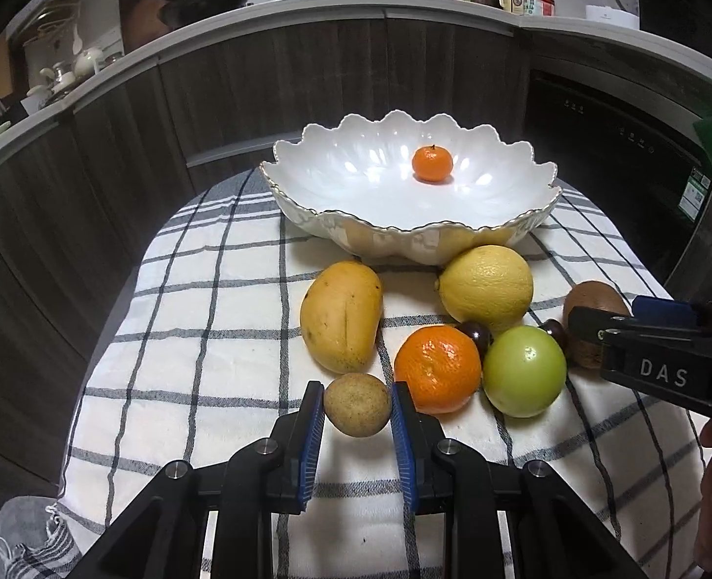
Estimate depth: the small tan fruit seen at (356,405). Give it in centimetres. Answer in a sentence. -> That's 10.1 cm.
So how far is point (343,295) from the small tan fruit seen at (356,405) (centimetres)? Tell me briefly. -> approx 8.3 cm
Tell me the distance from the viewpoint to point (579,482). Give it in centimetres. Tell me briefly. -> Depth: 10.6 cm.
